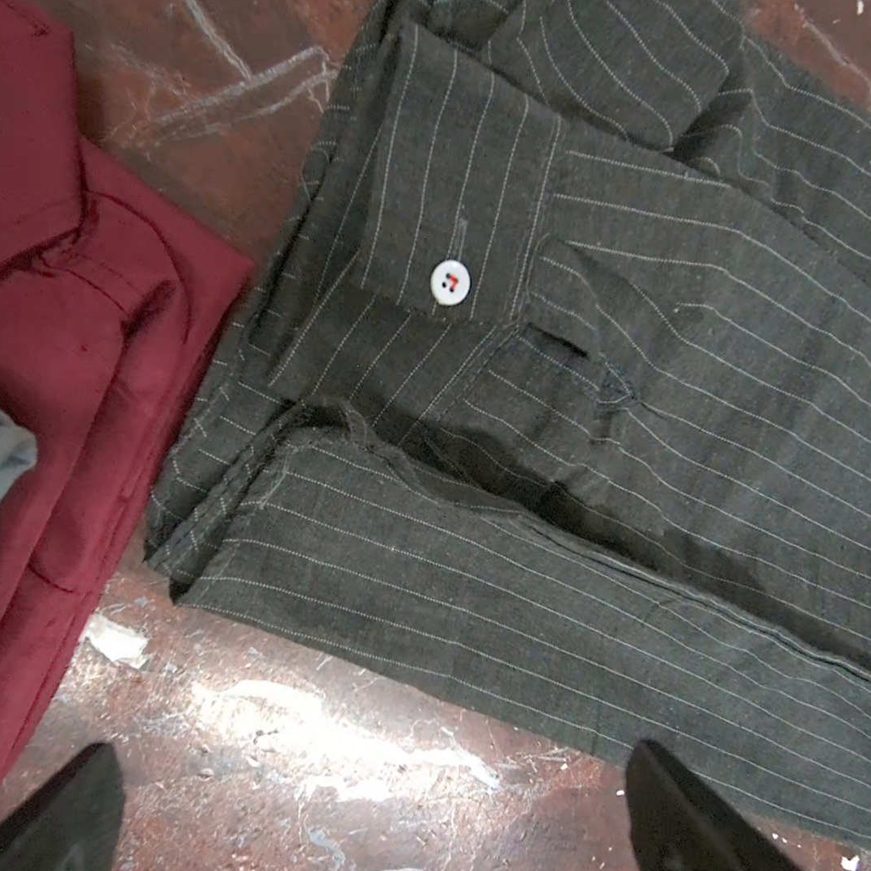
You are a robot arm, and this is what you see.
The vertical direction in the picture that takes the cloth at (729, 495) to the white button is up.
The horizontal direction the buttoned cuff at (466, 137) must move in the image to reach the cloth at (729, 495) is right.
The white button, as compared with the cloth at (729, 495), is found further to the left in the image.
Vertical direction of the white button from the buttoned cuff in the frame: down
